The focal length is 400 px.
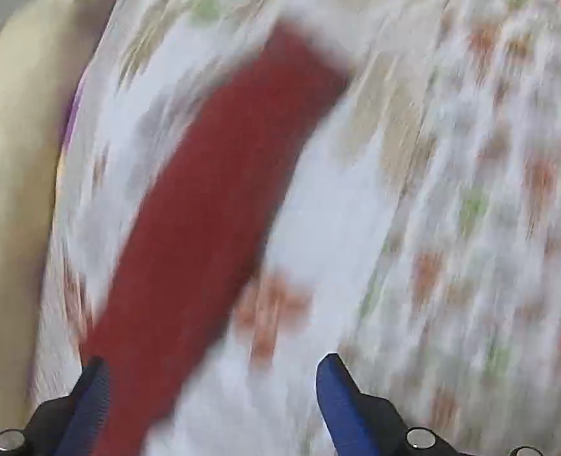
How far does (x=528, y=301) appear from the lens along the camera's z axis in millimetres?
129

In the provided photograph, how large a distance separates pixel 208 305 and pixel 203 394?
0.226ft

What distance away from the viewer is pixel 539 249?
128 mm

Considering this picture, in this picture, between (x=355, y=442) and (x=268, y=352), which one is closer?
(x=355, y=442)

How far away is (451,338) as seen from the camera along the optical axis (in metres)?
0.150

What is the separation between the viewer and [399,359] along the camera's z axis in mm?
166

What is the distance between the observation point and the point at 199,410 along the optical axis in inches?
10.69

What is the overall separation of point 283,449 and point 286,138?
7.31 inches

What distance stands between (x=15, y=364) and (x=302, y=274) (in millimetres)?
787

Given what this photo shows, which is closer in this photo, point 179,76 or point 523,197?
point 523,197

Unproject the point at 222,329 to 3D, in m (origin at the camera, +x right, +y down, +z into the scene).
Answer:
(-0.039, 0.069, 0.263)

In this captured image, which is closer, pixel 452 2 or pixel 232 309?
pixel 452 2

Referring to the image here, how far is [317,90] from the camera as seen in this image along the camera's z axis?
0.710ft

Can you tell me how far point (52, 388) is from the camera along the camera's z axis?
641mm

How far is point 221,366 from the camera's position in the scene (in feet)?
0.857

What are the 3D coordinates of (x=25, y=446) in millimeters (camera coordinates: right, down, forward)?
(-49, 44, 58)

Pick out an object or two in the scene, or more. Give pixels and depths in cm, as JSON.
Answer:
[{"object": "red sleeve", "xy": [213, 219], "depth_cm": 27.5}, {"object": "bedspread", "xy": [504, 206], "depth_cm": 14.0}]

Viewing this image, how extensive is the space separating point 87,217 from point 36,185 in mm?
275
